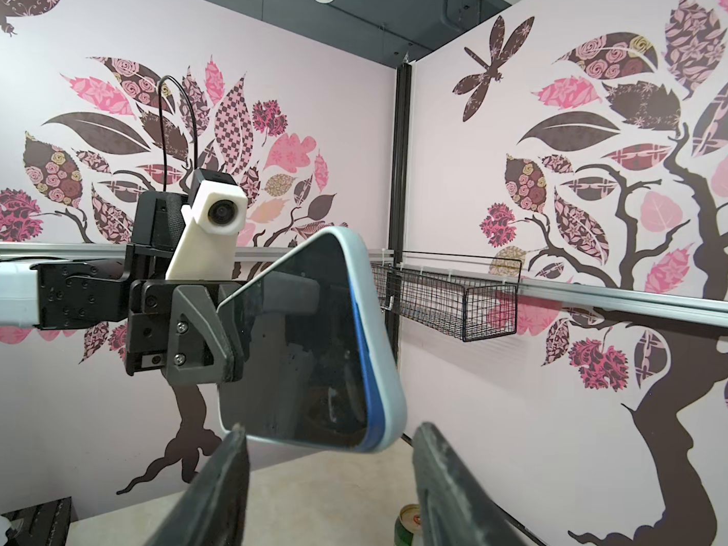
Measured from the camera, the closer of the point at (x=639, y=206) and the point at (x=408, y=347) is the point at (x=639, y=206).
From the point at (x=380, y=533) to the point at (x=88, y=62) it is 95.2 cm.
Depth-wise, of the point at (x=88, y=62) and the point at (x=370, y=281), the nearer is the point at (x=370, y=281).
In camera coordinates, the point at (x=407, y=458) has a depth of 86.8 cm.
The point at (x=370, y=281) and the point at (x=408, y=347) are 90.4 cm apart.
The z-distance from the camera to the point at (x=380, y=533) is 63.7 cm.
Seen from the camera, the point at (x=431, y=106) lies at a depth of 88.7 cm.
